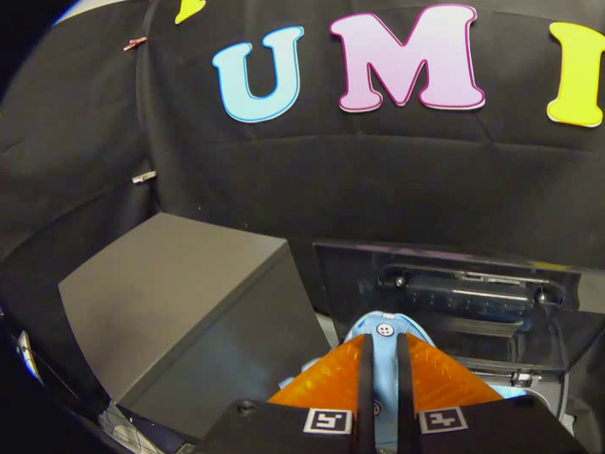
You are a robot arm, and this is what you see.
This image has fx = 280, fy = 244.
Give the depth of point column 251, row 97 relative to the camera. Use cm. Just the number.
73.5
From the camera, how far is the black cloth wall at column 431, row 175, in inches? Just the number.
23.9
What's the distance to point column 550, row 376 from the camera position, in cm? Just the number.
22.8
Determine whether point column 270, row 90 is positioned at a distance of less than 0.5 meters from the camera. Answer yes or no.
no
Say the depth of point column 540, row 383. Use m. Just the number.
0.233
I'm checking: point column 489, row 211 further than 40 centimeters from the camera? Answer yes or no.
yes
